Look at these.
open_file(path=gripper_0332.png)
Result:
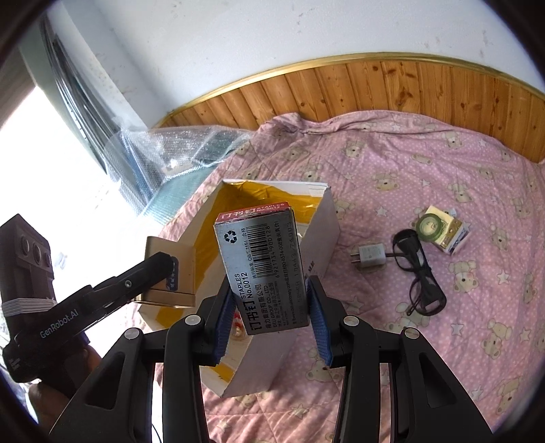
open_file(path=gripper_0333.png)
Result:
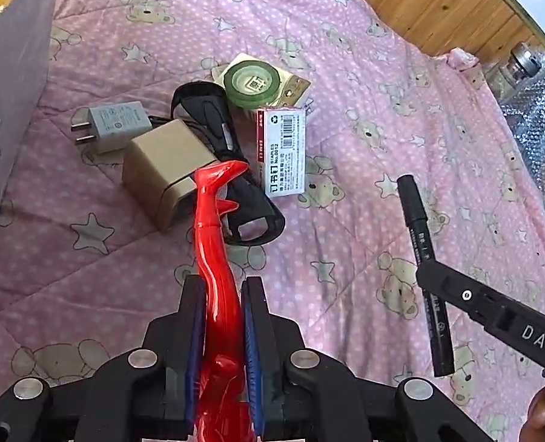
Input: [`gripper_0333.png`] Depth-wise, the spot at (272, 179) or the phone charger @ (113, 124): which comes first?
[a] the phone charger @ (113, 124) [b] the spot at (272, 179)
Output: [a]
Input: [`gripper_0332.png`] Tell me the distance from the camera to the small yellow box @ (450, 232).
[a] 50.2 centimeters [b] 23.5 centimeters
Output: [b]
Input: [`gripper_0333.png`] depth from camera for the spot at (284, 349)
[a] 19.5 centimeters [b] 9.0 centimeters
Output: [b]
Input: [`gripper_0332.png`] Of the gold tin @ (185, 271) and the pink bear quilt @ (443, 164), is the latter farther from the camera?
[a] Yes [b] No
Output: [a]
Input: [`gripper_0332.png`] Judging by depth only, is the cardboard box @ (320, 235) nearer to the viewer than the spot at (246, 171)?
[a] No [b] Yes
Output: [b]
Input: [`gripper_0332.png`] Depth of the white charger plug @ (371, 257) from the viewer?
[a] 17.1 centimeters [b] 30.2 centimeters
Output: [b]
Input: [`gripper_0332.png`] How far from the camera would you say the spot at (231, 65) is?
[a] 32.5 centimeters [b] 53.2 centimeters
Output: [b]
